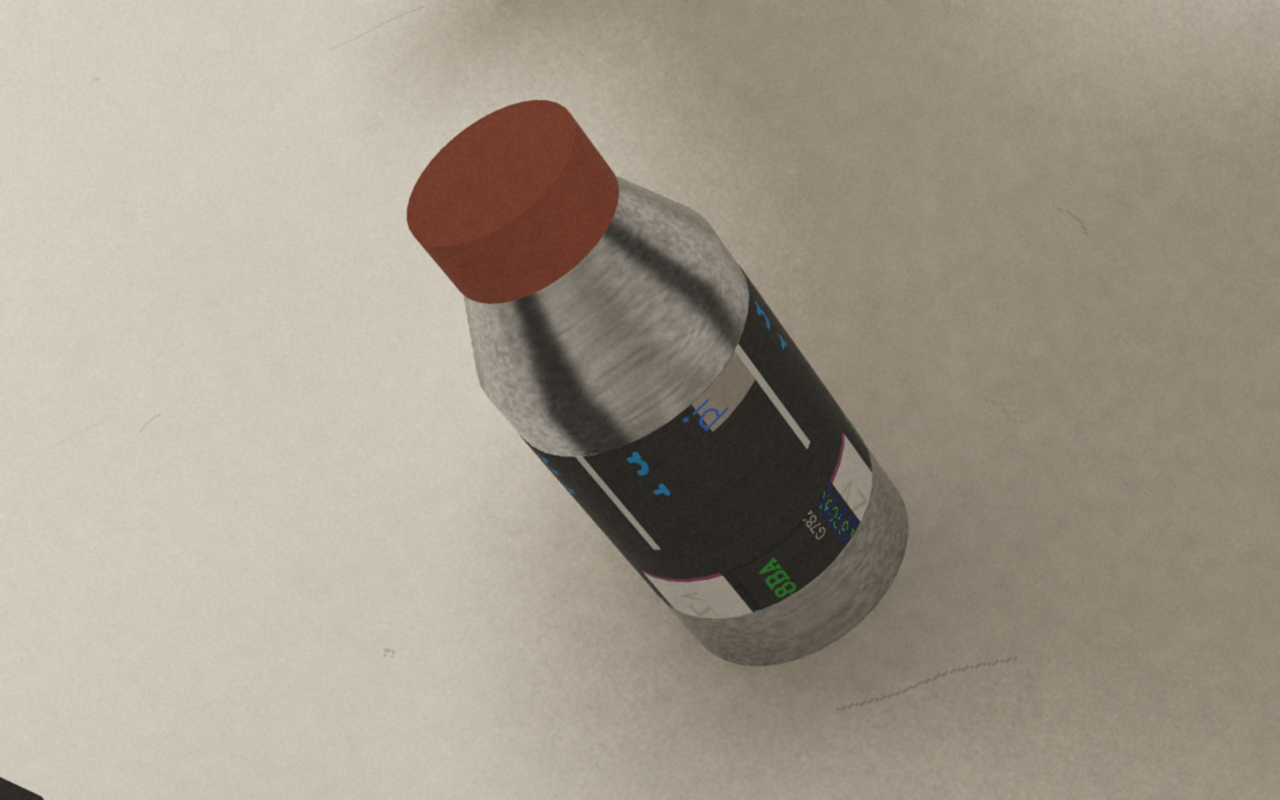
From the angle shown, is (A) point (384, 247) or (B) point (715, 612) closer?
(B) point (715, 612)

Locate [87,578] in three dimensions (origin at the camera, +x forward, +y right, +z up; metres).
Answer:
(0.502, -0.127, -0.041)

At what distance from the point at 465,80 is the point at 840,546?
0.780ft

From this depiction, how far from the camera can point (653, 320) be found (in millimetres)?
328

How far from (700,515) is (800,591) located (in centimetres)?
2.6

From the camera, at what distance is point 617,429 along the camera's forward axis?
33.4 cm

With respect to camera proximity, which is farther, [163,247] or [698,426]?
[163,247]

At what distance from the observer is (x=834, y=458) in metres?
0.36

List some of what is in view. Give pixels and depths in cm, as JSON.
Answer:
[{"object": "bottle", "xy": [659, 388], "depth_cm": 33.1}]

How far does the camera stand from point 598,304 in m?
0.33

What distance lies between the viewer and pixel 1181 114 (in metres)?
0.41

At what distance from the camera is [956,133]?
444 mm

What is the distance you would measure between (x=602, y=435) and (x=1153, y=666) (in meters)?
0.09

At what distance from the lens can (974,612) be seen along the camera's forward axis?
1.182 feet

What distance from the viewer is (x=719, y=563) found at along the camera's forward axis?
14.01 inches

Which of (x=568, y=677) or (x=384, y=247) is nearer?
(x=568, y=677)

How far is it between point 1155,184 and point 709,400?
116mm

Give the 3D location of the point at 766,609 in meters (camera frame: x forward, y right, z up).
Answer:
(0.364, 0.021, -0.035)
